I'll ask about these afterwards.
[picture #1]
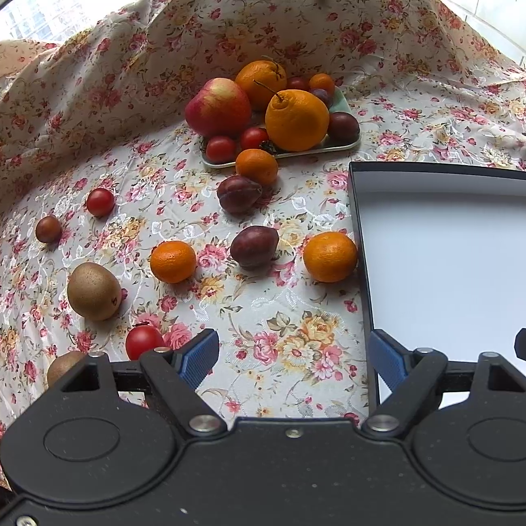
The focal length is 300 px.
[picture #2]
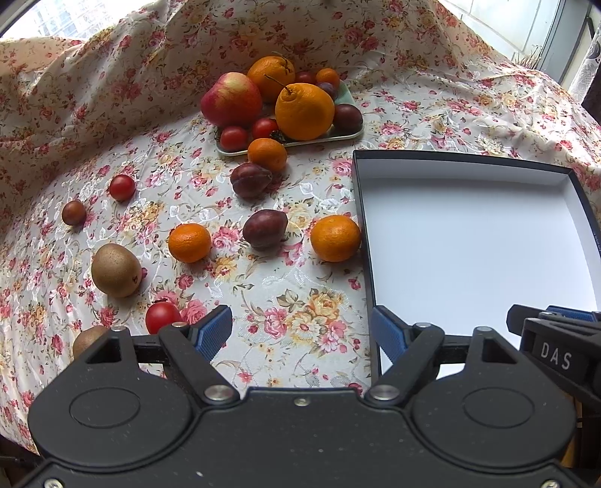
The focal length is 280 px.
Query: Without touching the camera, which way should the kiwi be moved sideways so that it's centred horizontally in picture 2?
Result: Right
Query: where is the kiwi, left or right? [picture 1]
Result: Left
